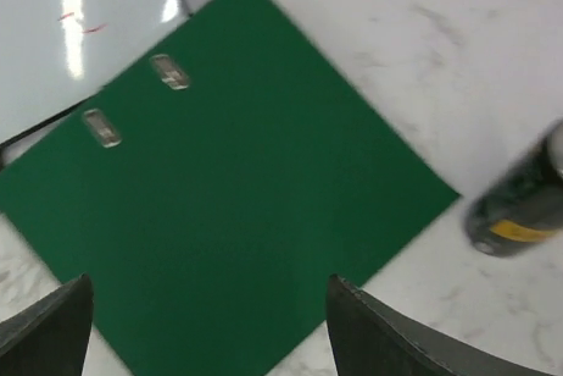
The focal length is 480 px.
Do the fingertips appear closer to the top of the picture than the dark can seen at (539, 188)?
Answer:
no
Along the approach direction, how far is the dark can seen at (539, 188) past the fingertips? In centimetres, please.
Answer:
11.7 centimetres
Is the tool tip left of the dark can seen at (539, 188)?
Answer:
yes
